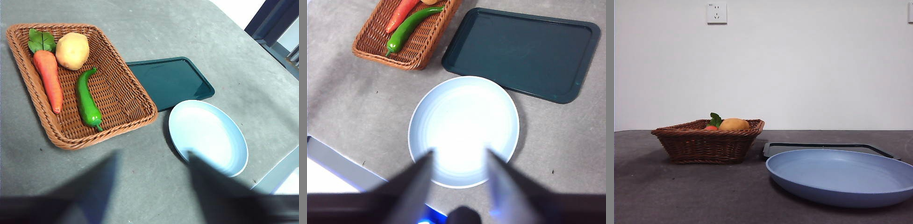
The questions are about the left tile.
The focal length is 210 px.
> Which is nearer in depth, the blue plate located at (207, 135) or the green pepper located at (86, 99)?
the green pepper
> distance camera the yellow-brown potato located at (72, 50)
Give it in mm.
425 mm
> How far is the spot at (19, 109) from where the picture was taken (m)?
0.377 m
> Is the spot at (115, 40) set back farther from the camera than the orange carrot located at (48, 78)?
yes
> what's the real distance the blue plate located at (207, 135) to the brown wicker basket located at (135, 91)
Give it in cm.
20.5 cm
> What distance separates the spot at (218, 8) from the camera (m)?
1.081 m
